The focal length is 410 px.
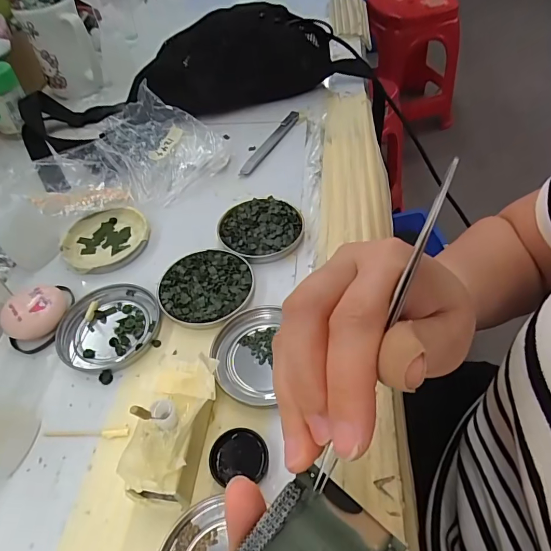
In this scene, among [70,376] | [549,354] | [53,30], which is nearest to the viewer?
[549,354]

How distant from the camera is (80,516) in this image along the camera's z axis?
0.248 meters

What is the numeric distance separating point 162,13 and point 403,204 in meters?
0.992

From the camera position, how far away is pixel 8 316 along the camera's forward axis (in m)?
0.324

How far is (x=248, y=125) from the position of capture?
0.522 metres

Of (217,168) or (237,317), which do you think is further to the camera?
(217,168)

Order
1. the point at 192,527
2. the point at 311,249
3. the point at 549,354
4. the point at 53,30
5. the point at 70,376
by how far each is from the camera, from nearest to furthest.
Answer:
the point at 549,354 < the point at 192,527 < the point at 70,376 < the point at 311,249 < the point at 53,30

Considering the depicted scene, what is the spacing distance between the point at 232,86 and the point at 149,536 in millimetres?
489

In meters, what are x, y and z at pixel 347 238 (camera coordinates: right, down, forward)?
(0.064, -0.033, 0.371)

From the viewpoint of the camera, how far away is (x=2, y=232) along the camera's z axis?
35.9 centimetres

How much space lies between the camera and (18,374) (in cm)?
31.6

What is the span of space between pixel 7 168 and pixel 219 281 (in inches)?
13.00

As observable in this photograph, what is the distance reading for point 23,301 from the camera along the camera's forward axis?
331 mm

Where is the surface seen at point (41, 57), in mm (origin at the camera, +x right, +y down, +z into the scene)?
(-317, -296, 562)

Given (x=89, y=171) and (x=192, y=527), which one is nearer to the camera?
(x=192, y=527)

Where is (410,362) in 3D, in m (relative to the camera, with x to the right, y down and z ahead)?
(0.041, 0.027, 0.126)

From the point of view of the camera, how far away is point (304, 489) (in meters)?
0.146

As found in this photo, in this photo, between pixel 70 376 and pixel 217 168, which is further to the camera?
pixel 217 168

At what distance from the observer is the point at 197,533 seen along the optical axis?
237 mm

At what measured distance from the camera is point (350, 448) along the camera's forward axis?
0.133 metres

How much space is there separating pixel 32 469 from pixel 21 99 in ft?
1.491

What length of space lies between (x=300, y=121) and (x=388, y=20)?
131.0 centimetres

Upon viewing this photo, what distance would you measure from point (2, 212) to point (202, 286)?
0.180 meters
